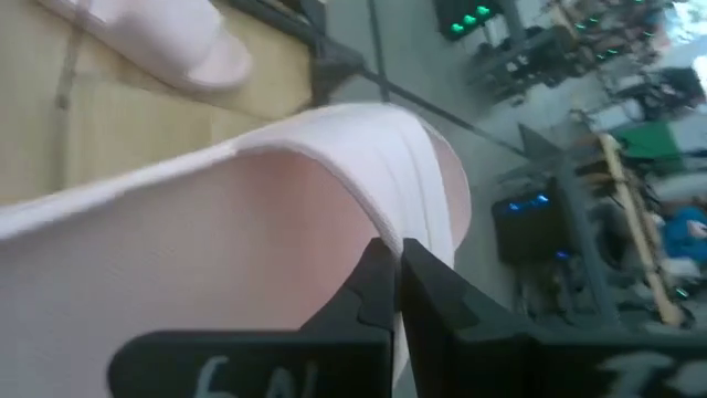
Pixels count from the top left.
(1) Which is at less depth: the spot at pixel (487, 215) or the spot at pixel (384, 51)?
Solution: Going with the spot at pixel (384, 51).
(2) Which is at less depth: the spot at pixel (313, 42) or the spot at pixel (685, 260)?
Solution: Going with the spot at pixel (313, 42).
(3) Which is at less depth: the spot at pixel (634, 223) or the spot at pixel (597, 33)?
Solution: Going with the spot at pixel (634, 223).
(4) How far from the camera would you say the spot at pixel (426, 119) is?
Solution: Approximately 235 centimeters.
